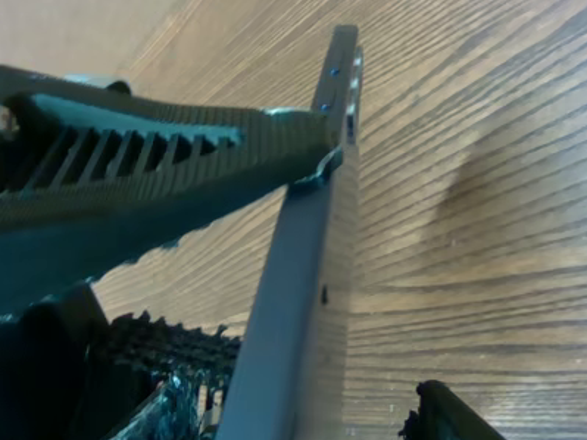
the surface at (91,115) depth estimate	9.6 centimeters.
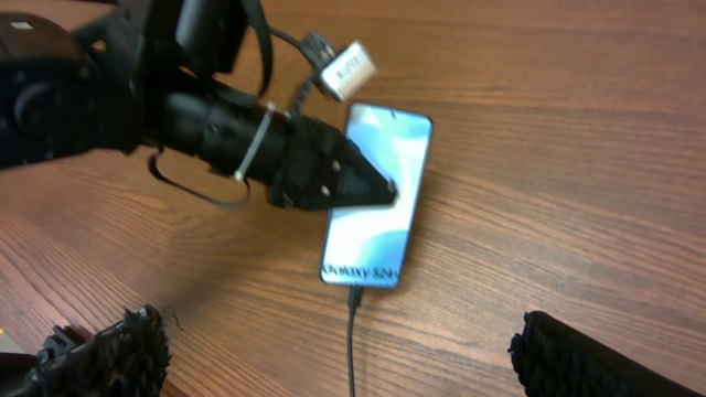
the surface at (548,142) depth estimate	38.0 centimeters.
